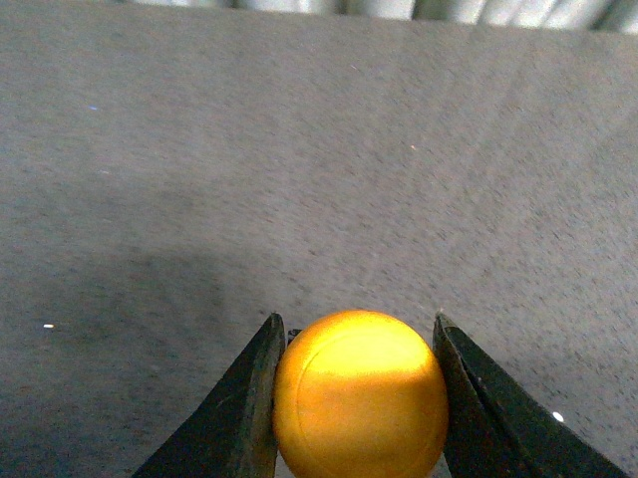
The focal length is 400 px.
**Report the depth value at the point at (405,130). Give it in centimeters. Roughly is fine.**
Approximately 37 centimeters.

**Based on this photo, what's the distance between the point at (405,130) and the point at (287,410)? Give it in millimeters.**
Roughly 332 millimeters.

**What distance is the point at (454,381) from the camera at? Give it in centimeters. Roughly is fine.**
The depth is 9 centimeters.

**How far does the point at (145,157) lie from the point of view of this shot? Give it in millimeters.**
319 millimeters, roughly.

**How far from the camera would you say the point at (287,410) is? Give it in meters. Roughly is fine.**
Estimated at 0.08 meters.

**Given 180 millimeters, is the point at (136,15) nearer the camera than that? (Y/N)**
N

